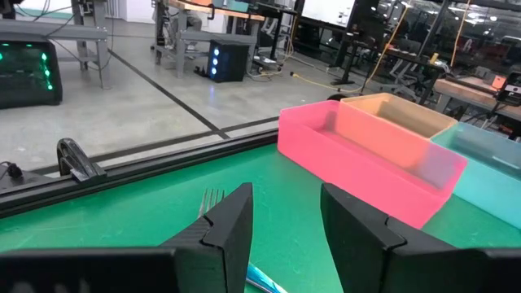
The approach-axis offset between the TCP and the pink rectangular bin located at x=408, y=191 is 6.8 inches.
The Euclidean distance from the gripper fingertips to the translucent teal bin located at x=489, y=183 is 17.4 inches.
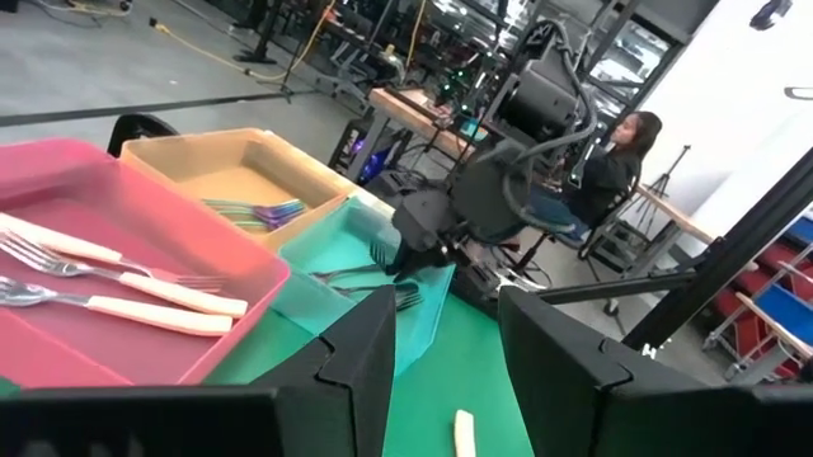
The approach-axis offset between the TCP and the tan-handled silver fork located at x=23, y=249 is 8.4 inches.
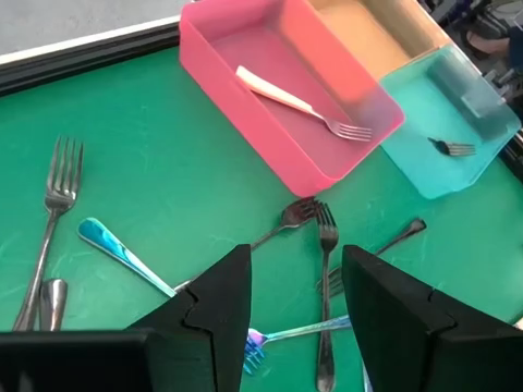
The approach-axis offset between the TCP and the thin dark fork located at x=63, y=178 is 8.2 inches.
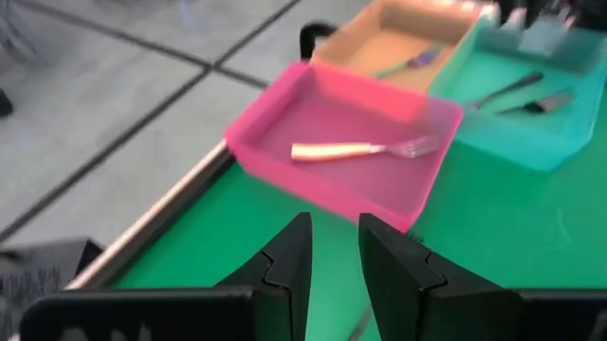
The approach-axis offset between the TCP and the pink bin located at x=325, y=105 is 16.1 inches.
